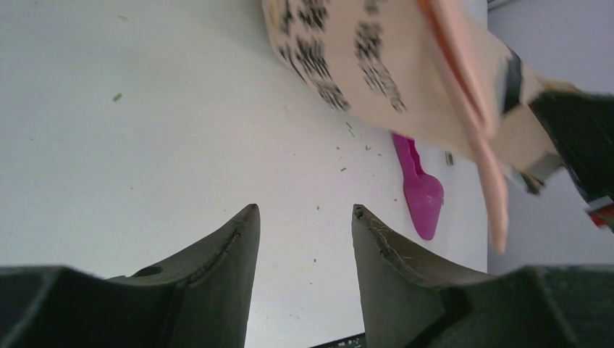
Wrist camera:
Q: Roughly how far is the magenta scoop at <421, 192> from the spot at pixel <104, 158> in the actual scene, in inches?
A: 16 in
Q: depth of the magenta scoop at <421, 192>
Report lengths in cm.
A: 46 cm
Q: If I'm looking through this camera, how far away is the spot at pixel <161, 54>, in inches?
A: 10 in
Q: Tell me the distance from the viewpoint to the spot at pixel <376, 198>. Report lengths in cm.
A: 43 cm
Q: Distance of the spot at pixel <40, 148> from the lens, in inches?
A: 8 in
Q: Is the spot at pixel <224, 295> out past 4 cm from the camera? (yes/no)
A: yes
